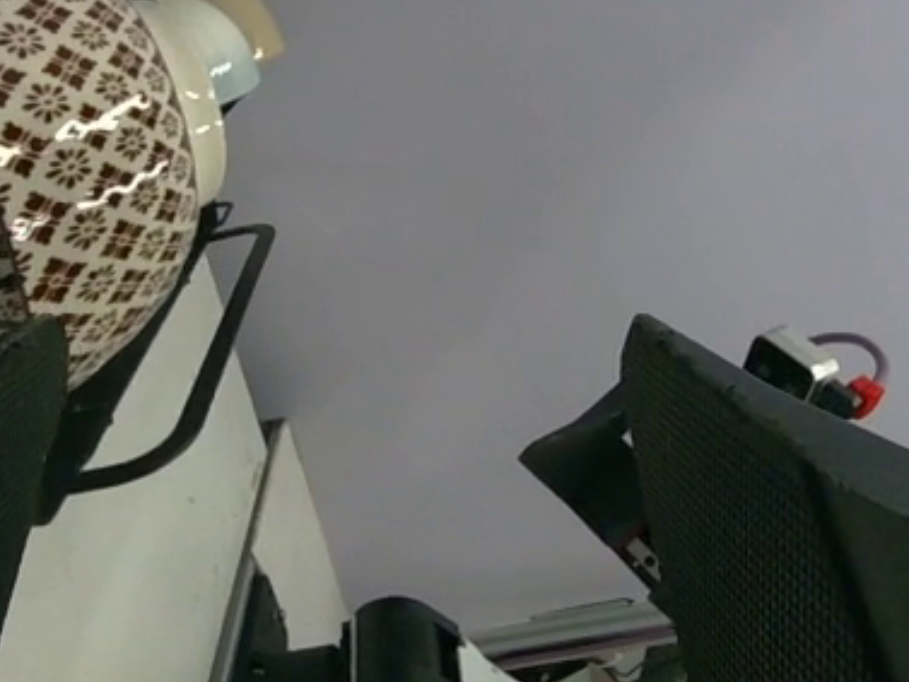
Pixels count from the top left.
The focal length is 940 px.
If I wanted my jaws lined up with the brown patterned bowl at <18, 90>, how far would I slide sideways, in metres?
About 0.057 m left.

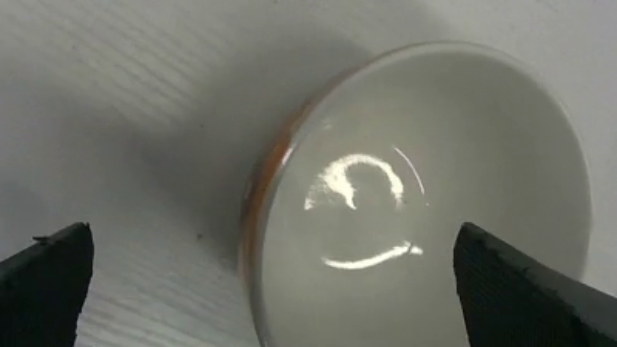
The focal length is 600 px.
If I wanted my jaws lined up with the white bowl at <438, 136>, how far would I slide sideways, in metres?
About 0.061 m right.

